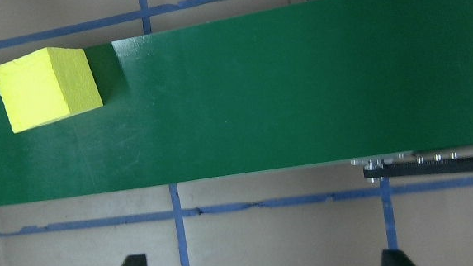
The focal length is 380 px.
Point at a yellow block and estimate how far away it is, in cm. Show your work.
Location: (45, 87)
Edges: (35, 51), (57, 119)
Size in pixels = sqrt((57 - 35)^2 + (119 - 51)^2) = 71 px
Physical size: about 6.4 cm
Distance from the camera = focal length * physical size / size in pixels = 380 * 6.4 / 71 = 34.3 cm
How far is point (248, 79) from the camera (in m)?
0.366
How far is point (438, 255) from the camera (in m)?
0.417
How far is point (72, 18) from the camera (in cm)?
47.0
